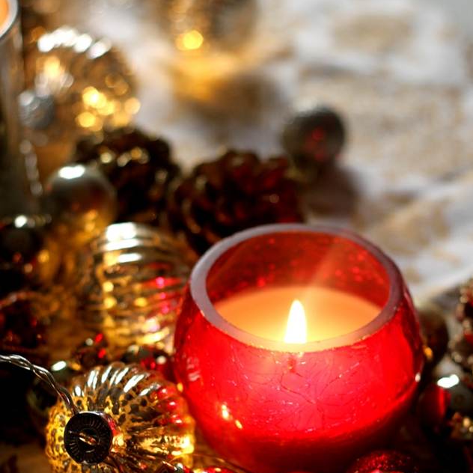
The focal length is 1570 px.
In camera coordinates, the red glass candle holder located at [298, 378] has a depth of 52 centimeters.
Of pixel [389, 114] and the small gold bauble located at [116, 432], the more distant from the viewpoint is pixel [389, 114].
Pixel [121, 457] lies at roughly 53 centimeters from the camera.
